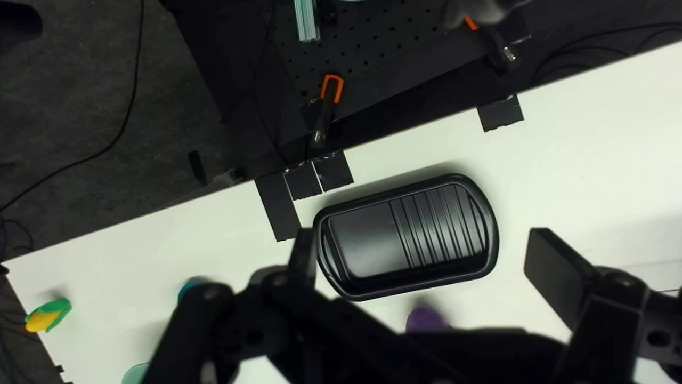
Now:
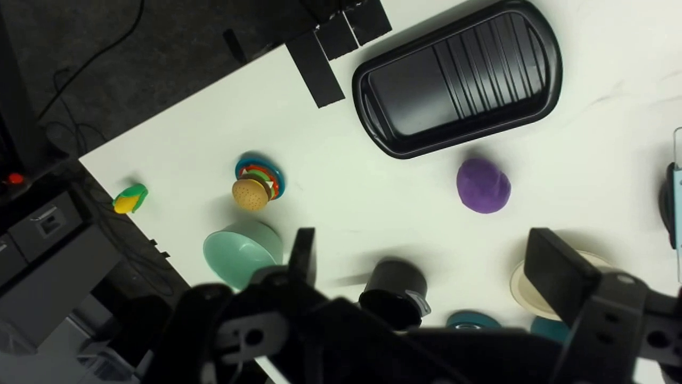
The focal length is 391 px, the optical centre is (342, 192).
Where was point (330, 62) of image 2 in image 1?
[294, 201]
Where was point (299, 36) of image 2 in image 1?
[268, 175]
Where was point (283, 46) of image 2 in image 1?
[252, 181]
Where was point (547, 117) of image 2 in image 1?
[488, 276]
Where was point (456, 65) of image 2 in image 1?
[409, 220]
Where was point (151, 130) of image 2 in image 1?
[95, 243]
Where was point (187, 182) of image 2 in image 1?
[121, 302]
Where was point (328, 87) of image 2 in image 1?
[289, 224]
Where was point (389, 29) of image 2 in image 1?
[351, 181]
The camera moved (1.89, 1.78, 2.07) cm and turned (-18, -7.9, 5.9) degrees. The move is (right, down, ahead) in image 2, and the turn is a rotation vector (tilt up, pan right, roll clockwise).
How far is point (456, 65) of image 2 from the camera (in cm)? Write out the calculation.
Match in image 1: (409, 220)
Lens distortion: small
Corrected for the turn = (409, 220) rotated by (18, 7.9, -5.9) degrees = (466, 83)
Parallax in y = 83 - 65 = 18 px
Pixels from centre = 83 - 192 = -109 px
Depth = (focal length * move down - pixels from centre * move ahead) / parallax = (391 * 1.78 - (-109) * 2.07) / 18 = (695.98 - (-225.63)) / 18 = 921.61 / 18 = 51.2 cm
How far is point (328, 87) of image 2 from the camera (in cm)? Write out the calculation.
Match in image 1: (289, 224)
Lens distortion: small
Corrected for the turn = (289, 224) rotated by (18, 7.9, -5.9) degrees = (340, 102)
Parallax in y = 102 - 87 = 15 px
Pixels from centre = 102 - 192 = -90 px
Depth = (focal length * move down - pixels from centre * move ahead) / parallax = (391 * 1.78 - (-90) * 2.07) / 15 = (695.98 - (-186.3)) / 15 = 882.28 / 15 = 58.8 cm
